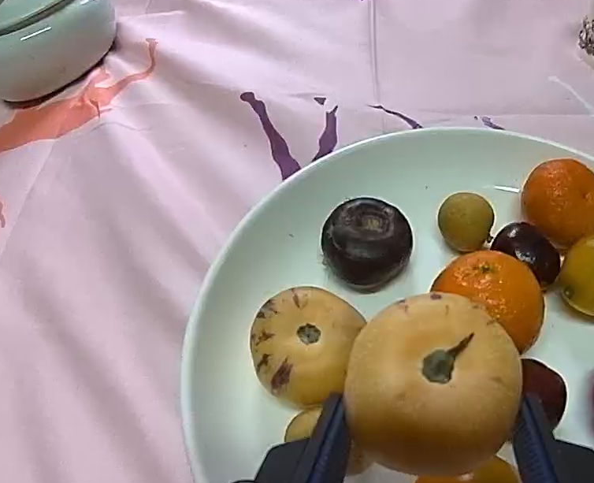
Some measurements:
### From the camera, how far is the surface at x=468, y=414? Roughly is fine.
9 cm

### From the camera, how far is the surface at x=86, y=327? Roughly is fine.
23 cm

### From the camera, how far is the surface at x=542, y=55? Roughly is fine.
35 cm

### From the camera, how far is the surface at x=515, y=165? Roughly is fine.
23 cm

### From the camera, how far is the surface at x=235, y=368? Roughly is fine.
18 cm

### From the camera, how far is the surface at x=250, y=287? Roughly is fine.
20 cm

